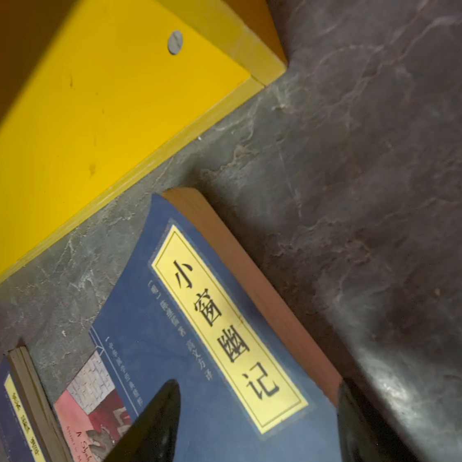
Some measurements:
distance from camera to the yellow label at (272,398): 11.6 centimetres
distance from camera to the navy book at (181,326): 14.0 centimetres
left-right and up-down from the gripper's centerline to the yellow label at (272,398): Right: 0.8 centimetres, down: 2.0 centimetres
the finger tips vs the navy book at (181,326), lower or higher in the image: Lower
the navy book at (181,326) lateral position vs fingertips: Left: 3.5 centimetres
